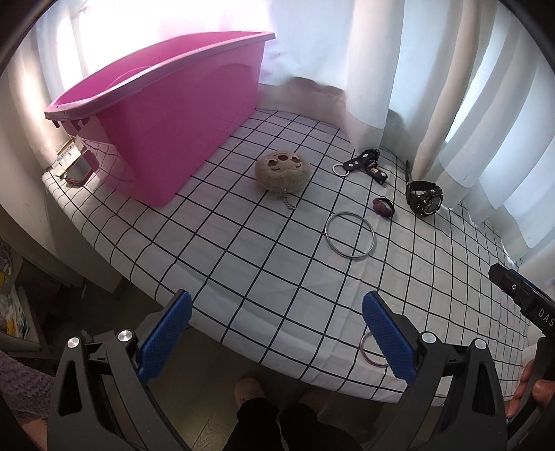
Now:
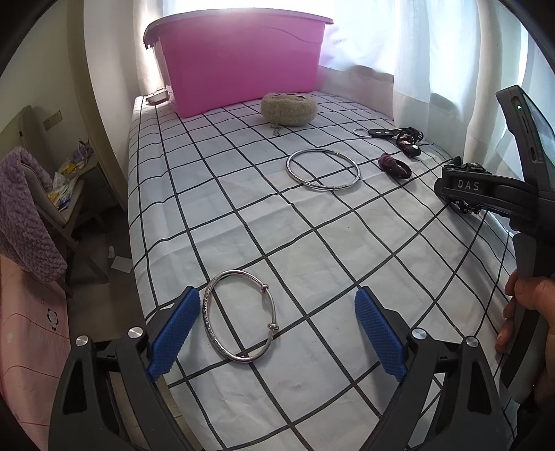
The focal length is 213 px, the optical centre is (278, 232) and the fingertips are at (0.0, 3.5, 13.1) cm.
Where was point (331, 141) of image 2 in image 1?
[333, 198]
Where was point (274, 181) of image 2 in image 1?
[336, 265]
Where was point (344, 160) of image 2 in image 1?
[355, 217]
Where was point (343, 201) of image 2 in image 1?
[377, 258]
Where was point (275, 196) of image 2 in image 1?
[347, 278]
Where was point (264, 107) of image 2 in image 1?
[267, 181]
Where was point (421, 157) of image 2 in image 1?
[387, 178]
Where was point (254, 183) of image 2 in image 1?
[328, 276]
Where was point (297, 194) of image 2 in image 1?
[355, 269]
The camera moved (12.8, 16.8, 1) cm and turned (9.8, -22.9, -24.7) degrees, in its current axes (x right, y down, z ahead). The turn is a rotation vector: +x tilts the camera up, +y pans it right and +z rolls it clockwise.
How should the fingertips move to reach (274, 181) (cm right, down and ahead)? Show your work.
Same point in image 1: (336, 265)
Lens distortion: small
With the camera's turn undone = (336, 265) rotated by (-9.8, 22.9, 24.7) degrees = (413, 363)
Disparity in y = 363 - 181 = 182 px
Pixels from centre = 363 - 232 = 131 px
Depth = (focal length * move down - pixels from centre * move ahead) / disparity = (213 * 16.8 - 131 * 1) / 182 = (3578.4 - 131) / 182 = 3447.4 / 182 = 18.9 cm
Right of the camera = (x - centre x) * depth / focal length = (274 - 278) * 18.9 / 213 = -0.4 cm
Down from the camera = (y - centre y) * depth / focal length = (181 - 232) * 18.9 / 213 = -4.5 cm
From the fingertips = (right, down, depth) - fingertips = (-0.4, -4.5, 18.9) - (0.0, 3.5, 13.1) = (-0.4, -8.0, 5.8) cm
Between the fingers? no
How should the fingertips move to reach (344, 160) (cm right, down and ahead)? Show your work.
Same point in image 1: (355, 217)
Lens distortion: small
With the camera's turn undone = (355, 217) rotated by (-9.8, 22.9, 24.7) degrees = (465, 320)
Disparity in y = 320 - 160 = 160 px
Pixels from centre = 320 - 232 = 88 px
Depth = (focal length * move down - pixels from centre * move ahead) / disparity = (213 * 16.8 - 88 * 1) / 160 = (3578.4 - 88) / 160 = 3490.4 / 160 = 21.8 cm
Right of the camera: about 7.4 cm
Down from the camera: about -7.9 cm
From the fingertips = (right, down, depth) - fingertips = (7.4, -7.9, 21.8) - (0.0, 3.5, 13.1) = (7.4, -11.4, 8.7) cm
Between the fingers? no
